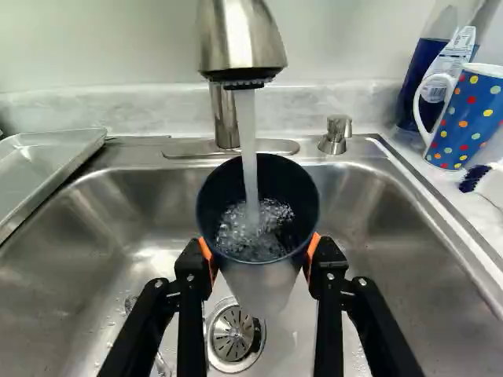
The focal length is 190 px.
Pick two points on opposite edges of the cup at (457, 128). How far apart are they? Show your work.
Actual size ≈ 13.4 cm
Edges: (457, 79), (457, 170)
Apparent size = 170 − 79 = 91 px
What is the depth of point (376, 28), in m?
0.326
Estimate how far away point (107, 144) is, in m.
0.382
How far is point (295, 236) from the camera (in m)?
0.146
